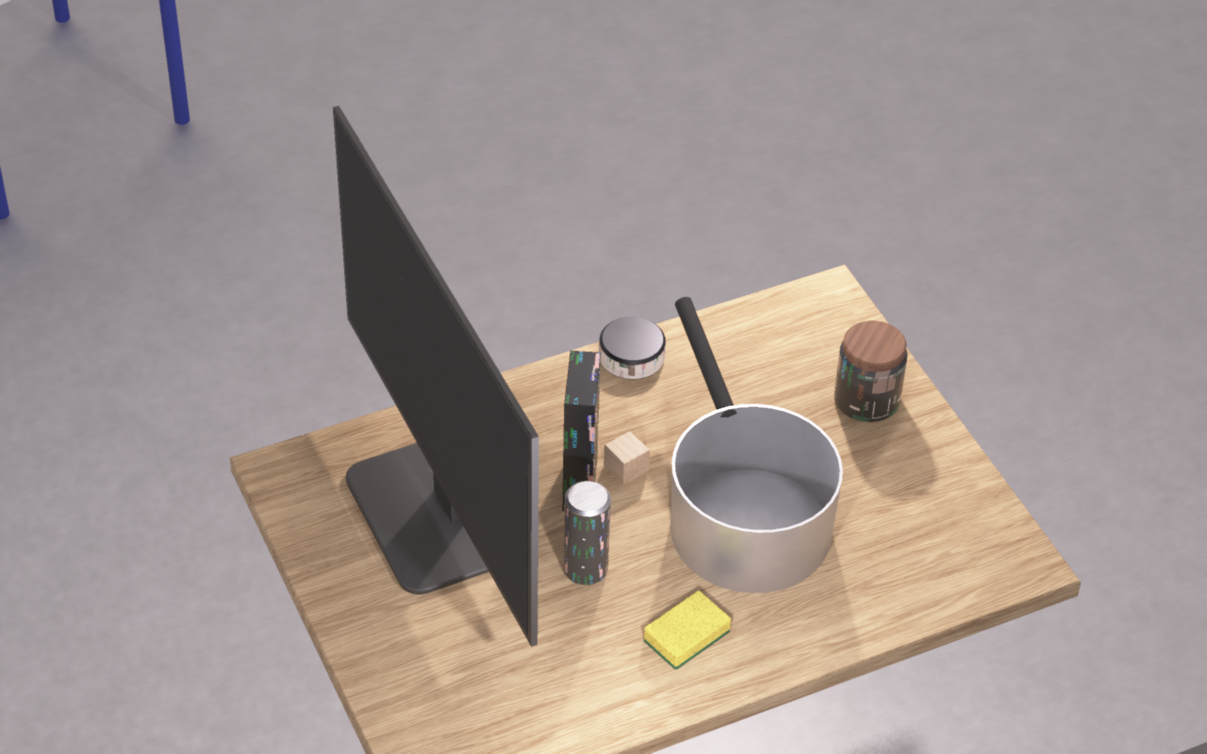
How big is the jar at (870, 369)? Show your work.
True size ~ 12.5 cm
Endpoints: (863, 420), (878, 321)
Size in pixels = sqrt((878 - 863)**2 + (420 - 321)**2) = 100 px
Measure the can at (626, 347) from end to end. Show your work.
True size ~ 8.4 cm
Endpoints: (599, 347), (665, 347)
Size in pixels = 665 - 599 = 66 px
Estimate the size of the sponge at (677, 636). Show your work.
True size ~ 9.2 cm
Endpoints: (656, 652), (718, 608)
Size in pixels = sqrt((718 - 656)**2 + (652 - 608)**2) = 76 px
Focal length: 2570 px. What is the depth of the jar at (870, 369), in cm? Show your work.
Distance = focal length * true size / size in pixels = 2570 * 12.5 / 100 = 321.2 cm
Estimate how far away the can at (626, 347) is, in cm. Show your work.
Distance = focal length * true size / size in pixels = 2570 * 8.4 / 66 = 327.1 cm
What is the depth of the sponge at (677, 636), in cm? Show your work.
Distance = focal length * true size / size in pixels = 2570 * 9.2 / 76 = 311.1 cm
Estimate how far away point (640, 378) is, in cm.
325.6
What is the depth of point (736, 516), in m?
3.101
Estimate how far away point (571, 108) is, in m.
4.652
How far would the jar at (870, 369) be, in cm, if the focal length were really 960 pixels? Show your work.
Distance = focal length * true size / size in pixels = 960 * 12.5 / 100 = 120.0 cm
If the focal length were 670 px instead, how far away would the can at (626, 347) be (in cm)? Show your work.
Distance = focal length * true size / size in pixels = 670 * 8.4 / 66 = 85.3 cm
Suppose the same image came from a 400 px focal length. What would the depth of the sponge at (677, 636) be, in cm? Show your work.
Distance = focal length * true size / size in pixels = 400 * 9.2 / 76 = 48.4 cm
